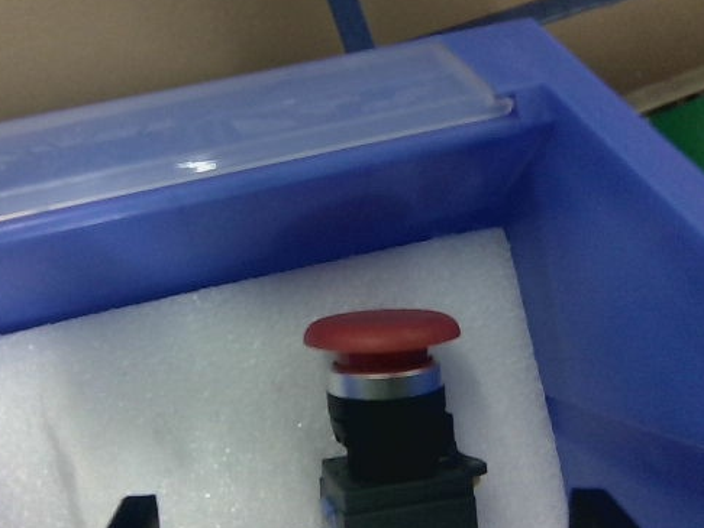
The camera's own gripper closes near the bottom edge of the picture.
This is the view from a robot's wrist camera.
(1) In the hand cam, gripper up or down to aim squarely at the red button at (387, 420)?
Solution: up
